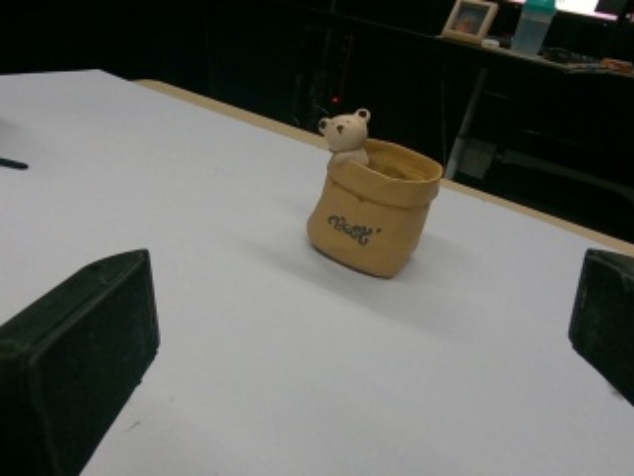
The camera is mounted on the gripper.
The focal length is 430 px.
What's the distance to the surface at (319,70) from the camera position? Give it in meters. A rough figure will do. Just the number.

2.03

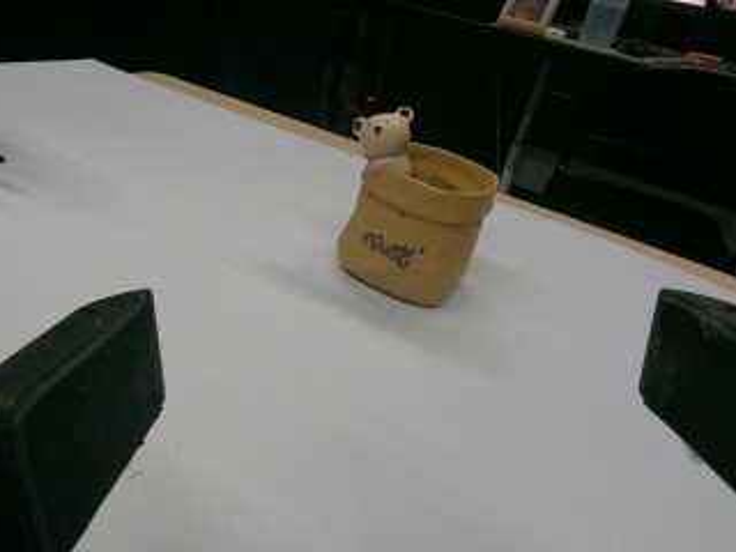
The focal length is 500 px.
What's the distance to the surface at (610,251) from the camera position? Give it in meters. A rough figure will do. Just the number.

0.43

